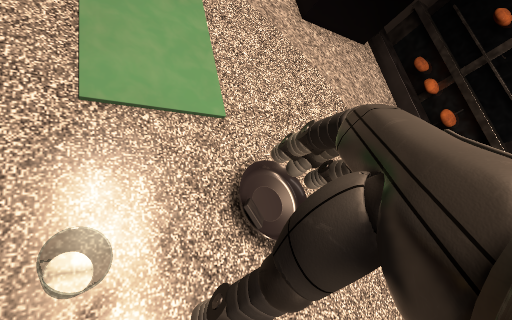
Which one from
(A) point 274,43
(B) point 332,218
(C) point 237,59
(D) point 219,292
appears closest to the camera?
(B) point 332,218

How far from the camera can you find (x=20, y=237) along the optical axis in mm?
387

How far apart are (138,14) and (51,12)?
0.161 meters

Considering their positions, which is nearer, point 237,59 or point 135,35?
point 135,35

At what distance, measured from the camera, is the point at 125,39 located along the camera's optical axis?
0.597 metres

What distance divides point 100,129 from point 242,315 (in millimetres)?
492

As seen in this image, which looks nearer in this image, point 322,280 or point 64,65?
point 322,280

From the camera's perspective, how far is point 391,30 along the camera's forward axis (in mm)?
2543

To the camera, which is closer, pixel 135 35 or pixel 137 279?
pixel 137 279

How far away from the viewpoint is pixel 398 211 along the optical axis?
62 millimetres

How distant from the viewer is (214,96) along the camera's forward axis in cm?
66.2

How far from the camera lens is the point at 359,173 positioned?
80 mm

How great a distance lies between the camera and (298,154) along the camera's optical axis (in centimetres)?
16.4

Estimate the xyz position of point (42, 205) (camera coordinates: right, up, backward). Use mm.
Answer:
(-296, -63, -415)

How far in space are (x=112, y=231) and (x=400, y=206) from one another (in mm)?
468

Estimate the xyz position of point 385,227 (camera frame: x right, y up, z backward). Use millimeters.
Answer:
(28, -15, -65)

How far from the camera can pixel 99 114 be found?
51.5 cm

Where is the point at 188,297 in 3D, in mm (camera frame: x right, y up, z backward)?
(-105, -215, -467)

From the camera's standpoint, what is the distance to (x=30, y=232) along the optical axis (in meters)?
0.395

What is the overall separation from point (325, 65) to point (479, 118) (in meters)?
1.524

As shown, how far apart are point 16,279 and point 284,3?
1051 millimetres

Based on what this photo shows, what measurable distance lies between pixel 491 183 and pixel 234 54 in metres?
0.786

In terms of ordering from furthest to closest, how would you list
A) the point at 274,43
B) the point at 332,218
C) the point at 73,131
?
the point at 274,43 → the point at 73,131 → the point at 332,218
